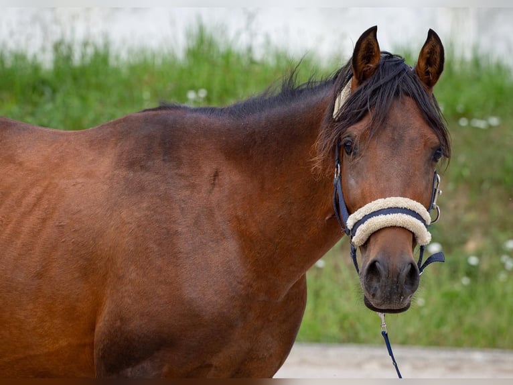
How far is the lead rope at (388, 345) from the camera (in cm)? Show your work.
Edges: (380, 312), (398, 377)
Real size: about 30.6 cm
Apparent size = sqrt((398 - 380)^2 + (377 - 312)^2) = 67 px
Focal length: about 1310 px
Depth = focal length * real size / apparent size = 1310 * 30.6 / 67 = 598.3 cm
